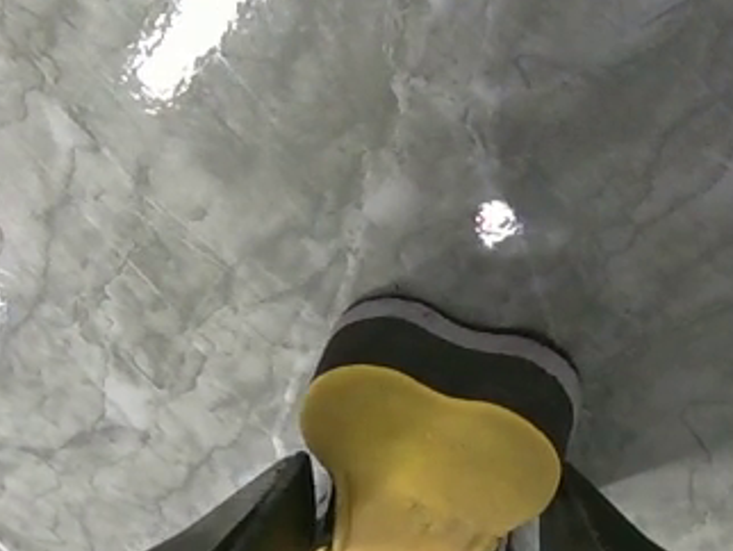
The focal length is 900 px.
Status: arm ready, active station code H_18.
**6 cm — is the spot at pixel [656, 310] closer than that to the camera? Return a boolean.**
False

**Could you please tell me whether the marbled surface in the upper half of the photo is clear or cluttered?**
The surface there is clear, with only reflections on it.

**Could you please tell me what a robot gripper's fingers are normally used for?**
Grasping and holding objects

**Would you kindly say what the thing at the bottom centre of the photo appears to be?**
A yellow, black and grey two-lobed object, like an eraser

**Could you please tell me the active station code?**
H_18

